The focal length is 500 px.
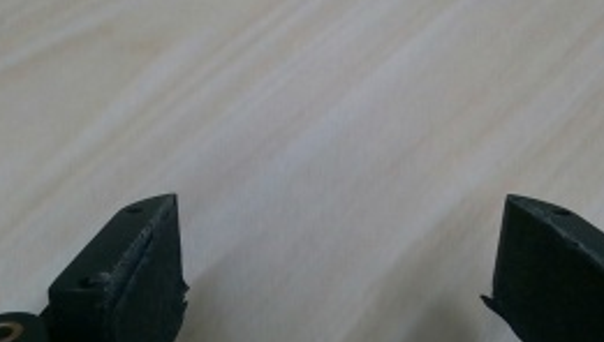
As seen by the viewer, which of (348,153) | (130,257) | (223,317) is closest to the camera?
(130,257)

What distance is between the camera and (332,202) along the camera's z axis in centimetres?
12.8

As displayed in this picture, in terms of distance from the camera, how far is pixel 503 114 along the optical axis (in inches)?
5.65

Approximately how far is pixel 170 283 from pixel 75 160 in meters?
0.06

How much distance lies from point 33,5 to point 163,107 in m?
0.06

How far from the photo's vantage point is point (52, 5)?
157mm

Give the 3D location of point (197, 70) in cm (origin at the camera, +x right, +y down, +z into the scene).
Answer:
(-3.0, -2.9, 14.7)

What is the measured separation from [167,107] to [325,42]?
51mm

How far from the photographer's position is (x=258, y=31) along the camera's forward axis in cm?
15.5

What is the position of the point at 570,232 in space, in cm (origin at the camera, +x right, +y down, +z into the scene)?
(4.3, 1.0, 8.1)

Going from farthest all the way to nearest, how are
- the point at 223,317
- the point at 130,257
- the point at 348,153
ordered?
the point at 348,153 → the point at 223,317 → the point at 130,257

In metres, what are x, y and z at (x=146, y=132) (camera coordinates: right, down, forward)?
(-0.042, -0.010, 0.136)

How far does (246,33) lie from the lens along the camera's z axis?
0.15 meters

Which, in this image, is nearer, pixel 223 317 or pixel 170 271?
pixel 170 271

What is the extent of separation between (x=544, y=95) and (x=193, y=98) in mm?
101

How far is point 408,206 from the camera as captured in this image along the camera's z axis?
128mm

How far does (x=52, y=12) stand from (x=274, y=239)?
102 millimetres

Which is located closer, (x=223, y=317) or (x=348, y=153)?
(x=223, y=317)

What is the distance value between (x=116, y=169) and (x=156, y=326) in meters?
0.06

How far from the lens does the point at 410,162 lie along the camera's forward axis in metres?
0.14

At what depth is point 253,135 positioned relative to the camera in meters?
0.14

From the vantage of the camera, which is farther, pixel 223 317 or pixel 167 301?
pixel 223 317

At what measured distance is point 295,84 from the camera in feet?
0.48
